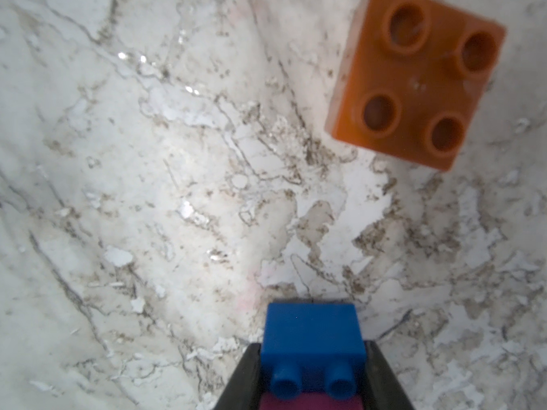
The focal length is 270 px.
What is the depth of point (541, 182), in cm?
9.2
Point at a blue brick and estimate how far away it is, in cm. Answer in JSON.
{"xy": [312, 355], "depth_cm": 8.1}
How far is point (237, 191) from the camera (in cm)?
8.8
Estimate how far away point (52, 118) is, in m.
0.078
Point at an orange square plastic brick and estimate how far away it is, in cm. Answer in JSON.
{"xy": [422, 50], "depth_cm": 6.0}
